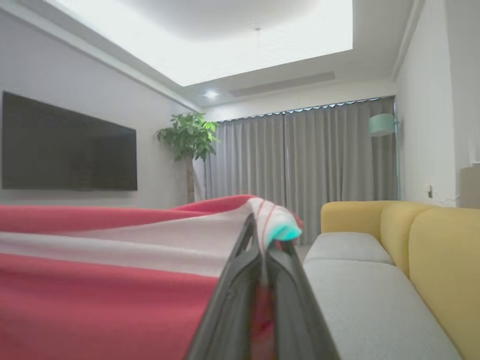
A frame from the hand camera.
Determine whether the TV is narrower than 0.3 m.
no
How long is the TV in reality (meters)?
1.17
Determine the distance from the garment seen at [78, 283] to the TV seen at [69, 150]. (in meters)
2.61
